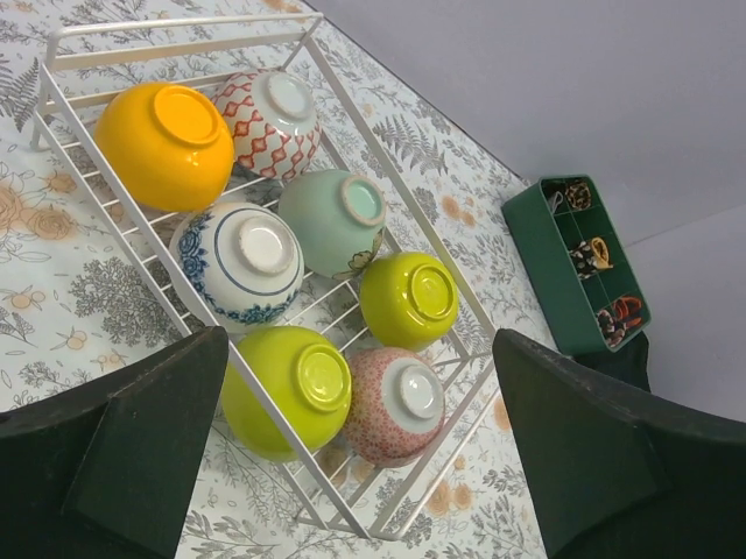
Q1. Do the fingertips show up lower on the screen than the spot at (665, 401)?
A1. no

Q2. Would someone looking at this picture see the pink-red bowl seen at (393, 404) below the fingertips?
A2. yes

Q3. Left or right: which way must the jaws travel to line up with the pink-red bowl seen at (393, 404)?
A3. right

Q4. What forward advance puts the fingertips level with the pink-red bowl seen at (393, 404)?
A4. 9.0 cm

